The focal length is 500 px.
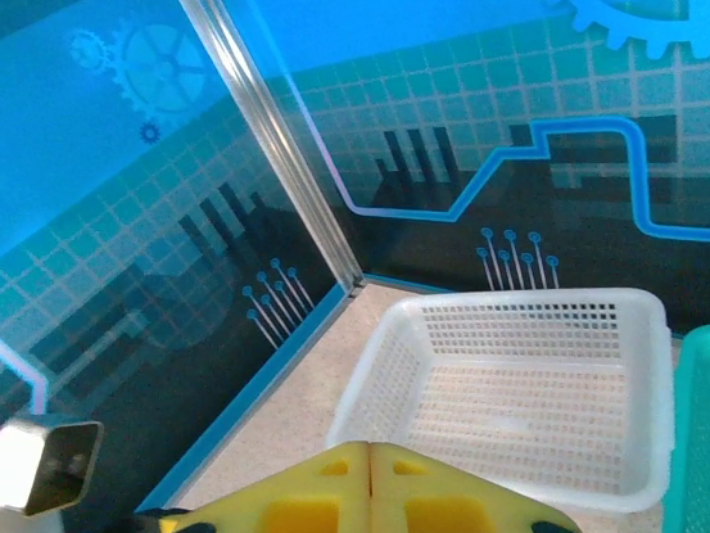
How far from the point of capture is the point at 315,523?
2.84 inches

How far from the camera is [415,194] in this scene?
77.0cm

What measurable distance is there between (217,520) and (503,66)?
0.573 m

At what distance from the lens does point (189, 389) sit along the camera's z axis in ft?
2.665

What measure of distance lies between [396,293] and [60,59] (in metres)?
0.602

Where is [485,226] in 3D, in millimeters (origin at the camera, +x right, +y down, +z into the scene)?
(189, -57, 725)

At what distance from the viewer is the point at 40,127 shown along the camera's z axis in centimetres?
62.4

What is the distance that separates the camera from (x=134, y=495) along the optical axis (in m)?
0.766

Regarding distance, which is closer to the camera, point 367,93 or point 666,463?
point 666,463

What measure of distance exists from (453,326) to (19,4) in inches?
26.11

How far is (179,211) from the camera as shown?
0.763 metres

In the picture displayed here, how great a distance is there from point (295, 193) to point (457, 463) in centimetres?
52.8

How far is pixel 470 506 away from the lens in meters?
0.069

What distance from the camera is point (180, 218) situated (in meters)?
0.767

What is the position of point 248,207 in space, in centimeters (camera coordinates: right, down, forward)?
(-17.8, -9.9, 84.9)

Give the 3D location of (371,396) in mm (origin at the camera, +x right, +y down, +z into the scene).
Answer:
(22, 166, 640)

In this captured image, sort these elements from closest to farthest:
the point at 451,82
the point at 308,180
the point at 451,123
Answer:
the point at 451,82, the point at 451,123, the point at 308,180

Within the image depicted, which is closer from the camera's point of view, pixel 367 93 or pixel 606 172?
pixel 606 172

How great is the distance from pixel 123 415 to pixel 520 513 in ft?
2.595

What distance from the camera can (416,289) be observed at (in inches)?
35.74

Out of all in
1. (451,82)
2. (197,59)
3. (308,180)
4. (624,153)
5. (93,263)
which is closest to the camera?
(624,153)

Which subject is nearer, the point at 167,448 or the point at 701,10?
the point at 701,10

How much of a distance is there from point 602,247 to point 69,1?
727 mm
